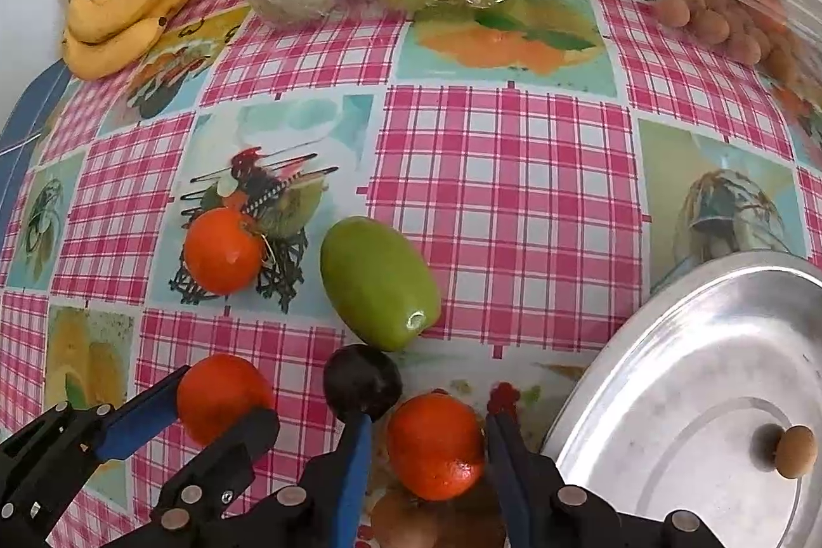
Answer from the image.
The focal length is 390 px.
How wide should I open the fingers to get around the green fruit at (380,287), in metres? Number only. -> 0.035
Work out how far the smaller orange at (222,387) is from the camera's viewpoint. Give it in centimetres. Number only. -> 13.1
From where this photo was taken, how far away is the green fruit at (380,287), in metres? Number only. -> 0.128
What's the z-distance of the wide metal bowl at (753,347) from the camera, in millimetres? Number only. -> 135
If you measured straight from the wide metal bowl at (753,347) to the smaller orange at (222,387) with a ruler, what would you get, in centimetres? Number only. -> 23.2
